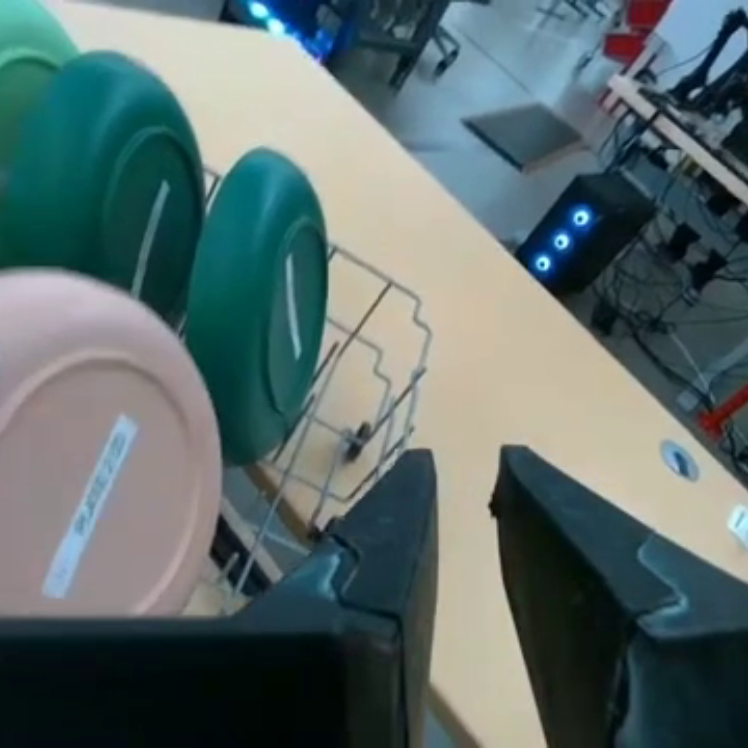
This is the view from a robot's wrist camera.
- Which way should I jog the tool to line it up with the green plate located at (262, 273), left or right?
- left
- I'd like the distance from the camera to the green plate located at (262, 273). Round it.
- 18 inches
